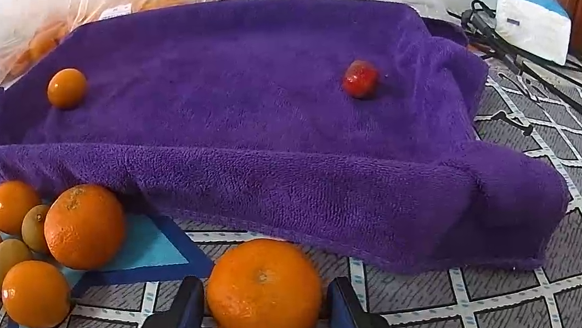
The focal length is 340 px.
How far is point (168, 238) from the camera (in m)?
0.150
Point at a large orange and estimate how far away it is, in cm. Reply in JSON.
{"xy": [262, 287], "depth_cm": 10.2}
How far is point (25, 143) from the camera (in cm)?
20.8
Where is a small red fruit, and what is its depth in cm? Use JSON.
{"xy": [360, 79], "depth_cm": 18.5}
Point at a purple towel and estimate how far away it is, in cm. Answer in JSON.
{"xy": [216, 114], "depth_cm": 20.1}
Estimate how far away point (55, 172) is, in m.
0.151
